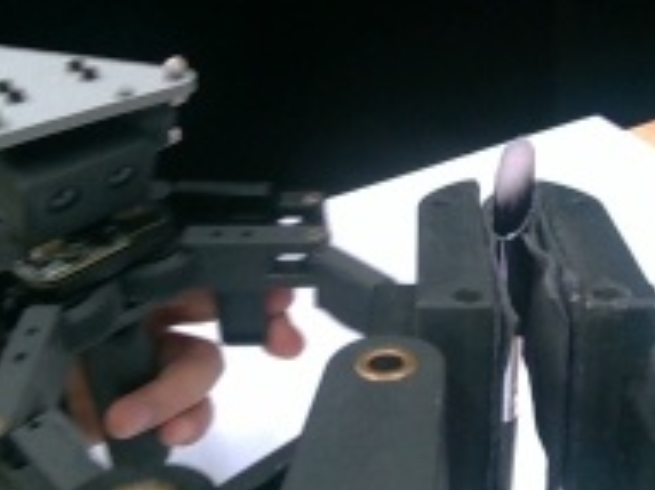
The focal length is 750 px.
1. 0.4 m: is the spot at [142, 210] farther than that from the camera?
No.
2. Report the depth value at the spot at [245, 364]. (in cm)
The depth is 43.6 cm.
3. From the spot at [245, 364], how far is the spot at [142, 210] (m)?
Straight line: 0.194 m.
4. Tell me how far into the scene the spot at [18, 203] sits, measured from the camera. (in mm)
232 mm or so.
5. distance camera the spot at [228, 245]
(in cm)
It's 25.0 cm away.
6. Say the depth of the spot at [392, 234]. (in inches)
I'd estimate 20.4 in.
